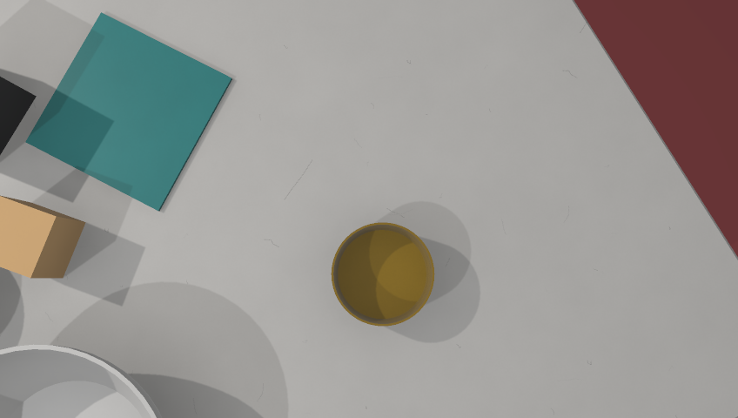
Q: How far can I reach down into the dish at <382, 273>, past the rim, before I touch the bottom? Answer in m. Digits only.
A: 0.018
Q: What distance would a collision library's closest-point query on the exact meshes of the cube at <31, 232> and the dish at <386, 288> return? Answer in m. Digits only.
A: 0.135
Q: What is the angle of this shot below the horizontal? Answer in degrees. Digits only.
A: 84
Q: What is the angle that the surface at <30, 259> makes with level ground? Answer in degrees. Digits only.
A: 0
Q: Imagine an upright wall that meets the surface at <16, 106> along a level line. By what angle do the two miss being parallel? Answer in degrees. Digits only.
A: 0
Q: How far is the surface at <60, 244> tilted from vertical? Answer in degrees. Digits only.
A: 0
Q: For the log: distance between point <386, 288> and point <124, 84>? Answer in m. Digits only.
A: 0.180
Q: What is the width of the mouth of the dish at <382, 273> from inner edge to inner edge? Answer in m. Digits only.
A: 0.049
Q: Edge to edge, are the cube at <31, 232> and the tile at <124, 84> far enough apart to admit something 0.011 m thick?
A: Yes
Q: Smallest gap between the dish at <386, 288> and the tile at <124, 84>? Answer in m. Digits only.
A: 0.097
